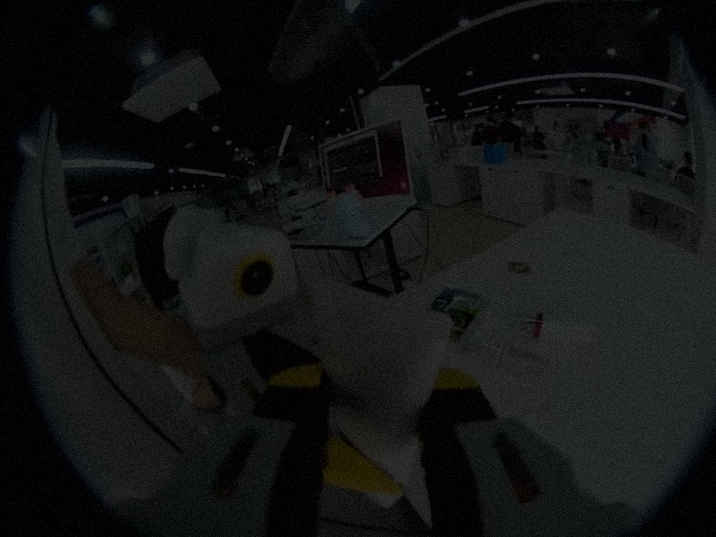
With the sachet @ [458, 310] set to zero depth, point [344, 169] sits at 0.258 m.
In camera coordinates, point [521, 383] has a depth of 0.274 m.
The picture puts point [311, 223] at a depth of 0.683 m.
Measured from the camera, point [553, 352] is 0.295 m away.
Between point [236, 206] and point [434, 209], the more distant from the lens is point [236, 206].
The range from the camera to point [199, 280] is 0.093 m.
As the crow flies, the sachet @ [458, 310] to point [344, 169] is 0.556 m.
